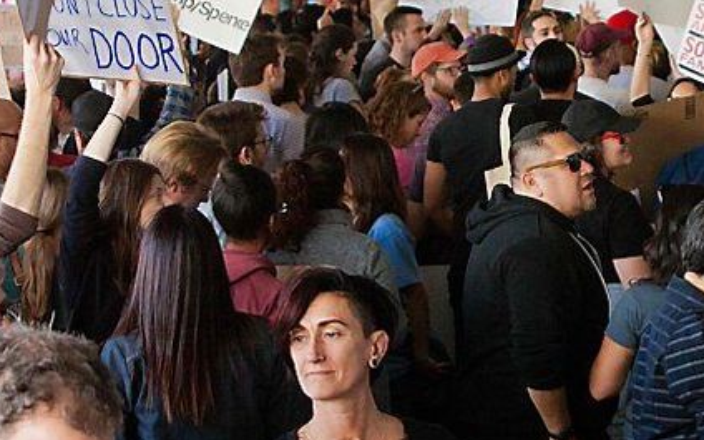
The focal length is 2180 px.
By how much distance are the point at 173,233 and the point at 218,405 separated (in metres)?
0.45

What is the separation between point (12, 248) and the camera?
22.2 feet

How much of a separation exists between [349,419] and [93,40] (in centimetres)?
418

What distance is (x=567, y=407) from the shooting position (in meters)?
6.75

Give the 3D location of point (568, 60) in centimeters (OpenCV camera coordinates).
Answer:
(99, -73, 991)

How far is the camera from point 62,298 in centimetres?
701

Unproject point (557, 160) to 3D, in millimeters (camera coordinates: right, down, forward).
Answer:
(640, -186, 6799)

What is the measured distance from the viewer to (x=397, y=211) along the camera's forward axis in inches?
326

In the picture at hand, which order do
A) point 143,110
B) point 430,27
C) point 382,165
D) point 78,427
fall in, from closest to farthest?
point 78,427 < point 382,165 < point 143,110 < point 430,27

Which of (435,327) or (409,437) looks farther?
(435,327)

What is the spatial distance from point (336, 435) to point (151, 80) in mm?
4065

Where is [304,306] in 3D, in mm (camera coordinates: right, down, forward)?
(-107, 196, 5013)

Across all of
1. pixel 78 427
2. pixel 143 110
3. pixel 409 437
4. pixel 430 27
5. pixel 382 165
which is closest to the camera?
pixel 78 427

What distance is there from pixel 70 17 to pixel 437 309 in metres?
1.88

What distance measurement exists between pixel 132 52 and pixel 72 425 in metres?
5.66

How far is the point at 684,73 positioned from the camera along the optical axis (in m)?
11.0

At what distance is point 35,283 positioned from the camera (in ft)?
23.5

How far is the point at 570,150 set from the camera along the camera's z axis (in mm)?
6810

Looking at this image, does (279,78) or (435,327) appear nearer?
(435,327)

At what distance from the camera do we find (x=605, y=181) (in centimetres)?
796

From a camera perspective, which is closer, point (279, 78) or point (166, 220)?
point (166, 220)

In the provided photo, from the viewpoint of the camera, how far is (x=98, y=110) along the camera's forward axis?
402 inches

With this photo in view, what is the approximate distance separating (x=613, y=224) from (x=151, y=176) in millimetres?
1864
